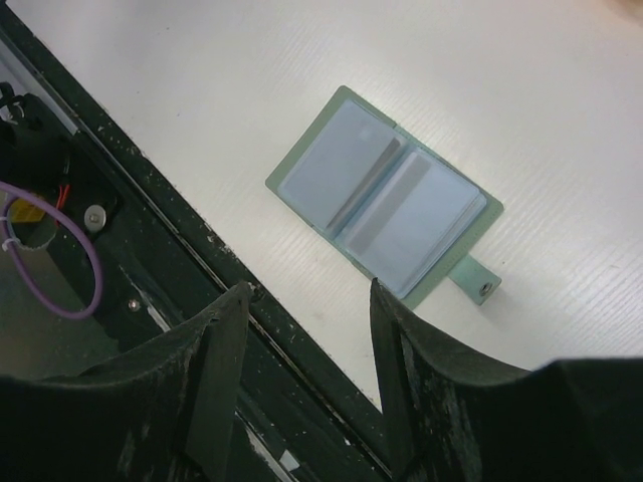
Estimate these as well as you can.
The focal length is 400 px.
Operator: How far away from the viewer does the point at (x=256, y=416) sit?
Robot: About 33.5 centimeters.
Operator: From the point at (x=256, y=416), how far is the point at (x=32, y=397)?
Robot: About 32.2 centimeters.
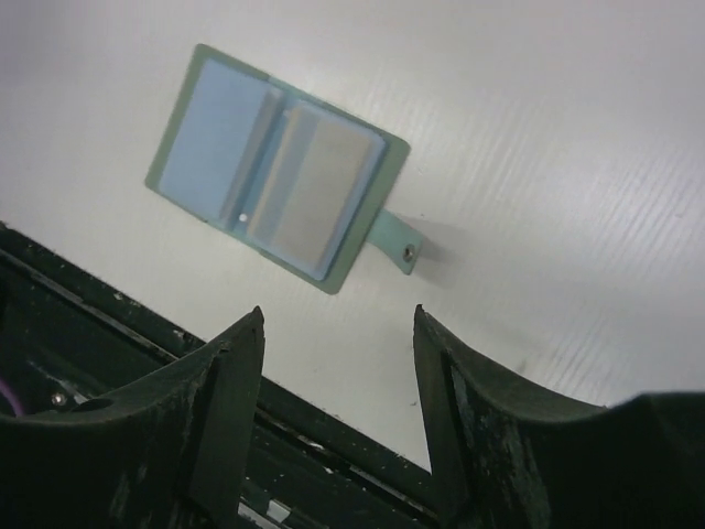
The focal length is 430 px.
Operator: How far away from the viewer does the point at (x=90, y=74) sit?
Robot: About 31.6 centimeters.
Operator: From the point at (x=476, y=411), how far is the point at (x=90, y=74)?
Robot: About 36.6 centimeters.
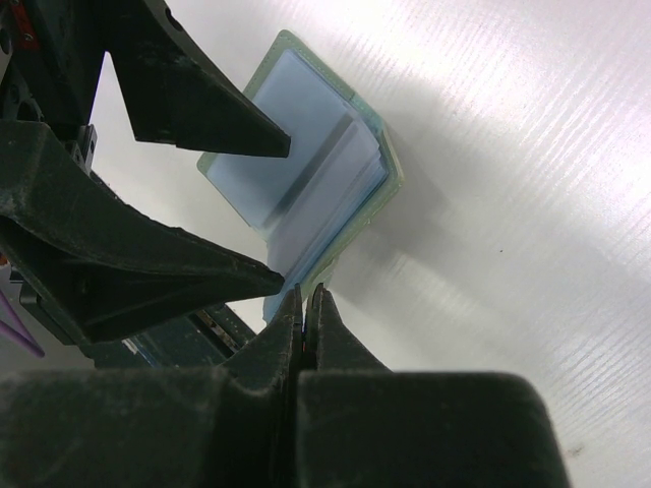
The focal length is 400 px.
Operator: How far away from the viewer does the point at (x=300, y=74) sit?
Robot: About 22.0 centimeters.
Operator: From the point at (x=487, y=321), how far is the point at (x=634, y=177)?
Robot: About 9.0 centimeters.
